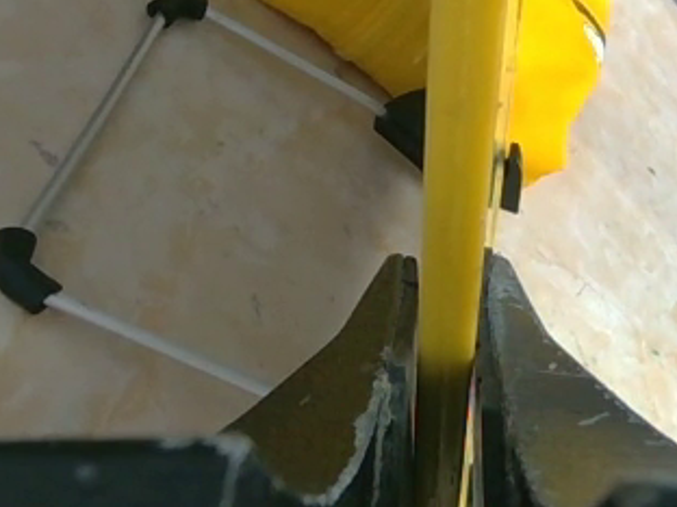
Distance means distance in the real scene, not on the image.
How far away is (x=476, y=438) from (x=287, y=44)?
30.2 cm

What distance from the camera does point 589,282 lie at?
1.484 ft

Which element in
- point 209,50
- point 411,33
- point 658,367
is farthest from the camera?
point 658,367

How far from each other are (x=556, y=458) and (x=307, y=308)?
10.09 inches

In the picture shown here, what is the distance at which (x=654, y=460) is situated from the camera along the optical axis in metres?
0.073

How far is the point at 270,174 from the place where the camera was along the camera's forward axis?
0.349m

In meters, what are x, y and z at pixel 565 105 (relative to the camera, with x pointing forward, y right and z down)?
(0.456, 0.113, -0.074)

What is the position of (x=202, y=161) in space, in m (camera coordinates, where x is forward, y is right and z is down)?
(0.332, -0.046, -0.033)

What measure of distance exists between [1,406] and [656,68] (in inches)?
21.67

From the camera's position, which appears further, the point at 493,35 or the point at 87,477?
the point at 493,35

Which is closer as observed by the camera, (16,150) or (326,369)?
(326,369)

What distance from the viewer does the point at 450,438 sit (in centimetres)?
10.9

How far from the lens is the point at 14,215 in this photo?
278 mm

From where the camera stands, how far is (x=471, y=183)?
0.085 m

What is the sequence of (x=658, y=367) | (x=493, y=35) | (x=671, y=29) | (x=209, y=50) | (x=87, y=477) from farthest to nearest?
(x=671, y=29)
(x=658, y=367)
(x=209, y=50)
(x=493, y=35)
(x=87, y=477)

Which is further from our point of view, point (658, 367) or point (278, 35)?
point (658, 367)

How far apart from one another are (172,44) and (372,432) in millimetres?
291

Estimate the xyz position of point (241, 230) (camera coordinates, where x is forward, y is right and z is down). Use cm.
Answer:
(32.7, -3.2, -0.8)

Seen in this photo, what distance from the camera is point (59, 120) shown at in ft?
0.993

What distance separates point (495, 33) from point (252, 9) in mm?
330

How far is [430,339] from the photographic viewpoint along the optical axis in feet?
0.329

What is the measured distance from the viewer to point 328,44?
1.325 feet

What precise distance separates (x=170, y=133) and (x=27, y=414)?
0.115m
